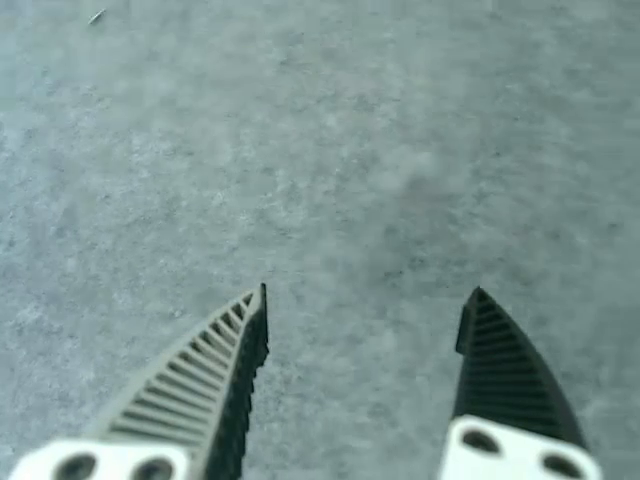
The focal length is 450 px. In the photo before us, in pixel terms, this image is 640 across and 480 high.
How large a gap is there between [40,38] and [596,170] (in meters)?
0.285

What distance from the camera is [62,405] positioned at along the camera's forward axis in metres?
0.225

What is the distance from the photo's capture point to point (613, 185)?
0.700 feet

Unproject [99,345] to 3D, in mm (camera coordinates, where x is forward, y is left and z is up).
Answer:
(225, 109, -50)

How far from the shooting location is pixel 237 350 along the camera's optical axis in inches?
4.04

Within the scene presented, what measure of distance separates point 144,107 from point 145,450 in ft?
0.644

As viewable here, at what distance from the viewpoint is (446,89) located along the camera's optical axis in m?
0.220

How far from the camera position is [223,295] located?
222mm

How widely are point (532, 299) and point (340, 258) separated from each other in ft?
0.302

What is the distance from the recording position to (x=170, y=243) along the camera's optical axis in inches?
8.85

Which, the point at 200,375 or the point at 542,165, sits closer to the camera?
the point at 200,375

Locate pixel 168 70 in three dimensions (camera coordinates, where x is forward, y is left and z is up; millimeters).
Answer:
(229, 76, 88)

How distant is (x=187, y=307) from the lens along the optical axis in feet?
0.730

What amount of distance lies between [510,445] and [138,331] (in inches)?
7.51

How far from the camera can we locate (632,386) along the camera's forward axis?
8.18 inches

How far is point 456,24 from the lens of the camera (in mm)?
222

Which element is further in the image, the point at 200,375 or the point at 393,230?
the point at 393,230

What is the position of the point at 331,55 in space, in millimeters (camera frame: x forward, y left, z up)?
(225, -6, 94)

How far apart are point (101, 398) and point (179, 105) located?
151 millimetres

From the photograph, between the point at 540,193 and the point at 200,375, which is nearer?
the point at 200,375

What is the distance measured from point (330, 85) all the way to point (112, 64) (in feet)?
0.367
